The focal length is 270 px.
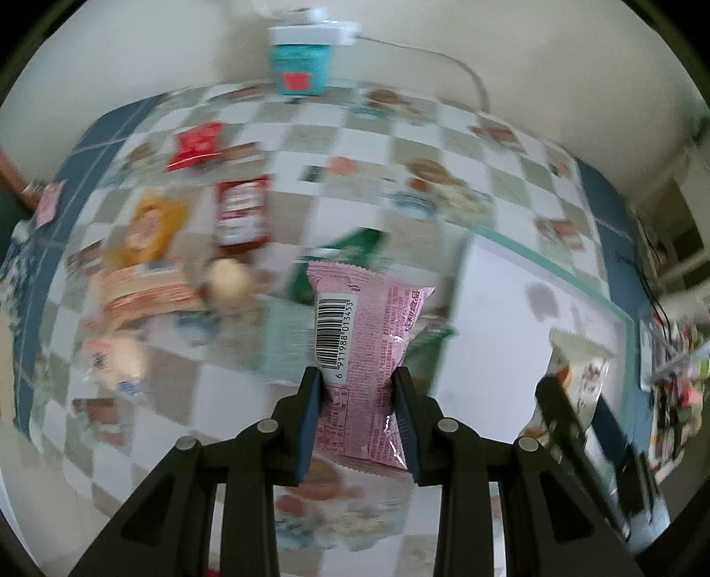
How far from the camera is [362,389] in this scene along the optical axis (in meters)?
0.111

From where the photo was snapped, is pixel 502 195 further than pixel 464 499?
Yes

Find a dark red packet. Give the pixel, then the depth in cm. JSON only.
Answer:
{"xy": [242, 213], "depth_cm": 22.2}

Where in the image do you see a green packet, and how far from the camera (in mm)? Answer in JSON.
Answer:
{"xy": [350, 248], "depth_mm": 200}

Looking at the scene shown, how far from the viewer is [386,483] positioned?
188 mm

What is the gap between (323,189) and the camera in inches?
10.34

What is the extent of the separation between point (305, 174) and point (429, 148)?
6.35 inches

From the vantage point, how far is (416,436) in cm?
7.3

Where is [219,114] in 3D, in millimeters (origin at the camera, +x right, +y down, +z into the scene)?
(-203, -289, 301)

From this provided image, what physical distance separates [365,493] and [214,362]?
16.7cm

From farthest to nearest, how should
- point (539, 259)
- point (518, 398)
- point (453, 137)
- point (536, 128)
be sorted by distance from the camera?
point (536, 128) > point (453, 137) > point (539, 259) > point (518, 398)

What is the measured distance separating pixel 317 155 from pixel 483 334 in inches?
10.22

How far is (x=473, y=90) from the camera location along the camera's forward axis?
1.029 feet

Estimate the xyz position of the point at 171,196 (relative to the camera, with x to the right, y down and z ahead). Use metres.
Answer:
(-0.215, -0.129, 0.252)

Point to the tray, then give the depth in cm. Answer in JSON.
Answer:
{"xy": [510, 310], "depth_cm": 23.7}

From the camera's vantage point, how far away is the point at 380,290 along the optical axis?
12.0cm

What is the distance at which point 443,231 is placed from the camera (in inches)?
10.20

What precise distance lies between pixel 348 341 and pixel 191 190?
0.908 feet

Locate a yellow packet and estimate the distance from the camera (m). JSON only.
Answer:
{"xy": [148, 231], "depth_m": 0.196}

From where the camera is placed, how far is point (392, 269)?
242 mm

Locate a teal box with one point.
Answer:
(301, 66)

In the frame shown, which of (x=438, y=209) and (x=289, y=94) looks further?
(x=289, y=94)

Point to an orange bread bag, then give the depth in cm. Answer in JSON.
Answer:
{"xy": [142, 291], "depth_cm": 16.8}
